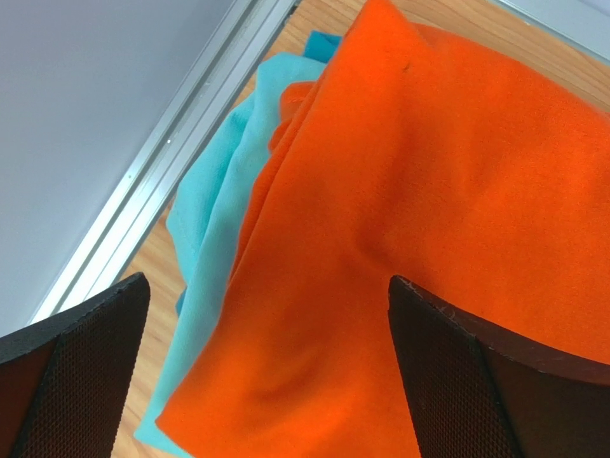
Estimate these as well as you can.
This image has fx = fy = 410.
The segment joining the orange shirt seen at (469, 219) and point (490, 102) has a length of 5.5 cm.
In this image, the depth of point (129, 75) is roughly 23.5 cm.
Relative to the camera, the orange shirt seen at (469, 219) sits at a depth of 18.9 cm.
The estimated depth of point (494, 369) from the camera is 8.3 cm.
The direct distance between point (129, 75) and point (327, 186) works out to 14.1 cm.
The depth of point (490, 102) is 19.6 cm.
